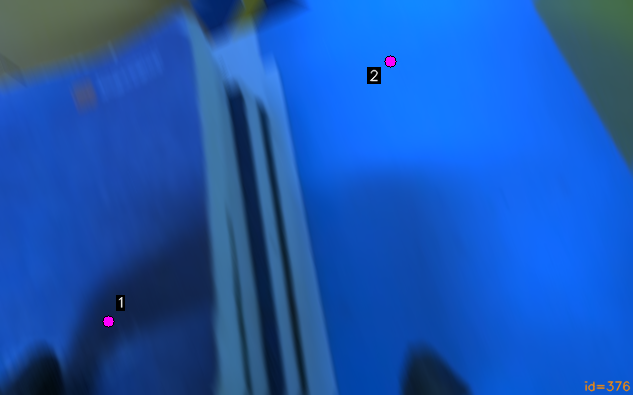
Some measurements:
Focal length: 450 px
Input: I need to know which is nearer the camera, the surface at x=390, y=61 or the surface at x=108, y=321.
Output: surface at x=108, y=321
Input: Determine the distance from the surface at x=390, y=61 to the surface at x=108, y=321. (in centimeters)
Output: 13.2
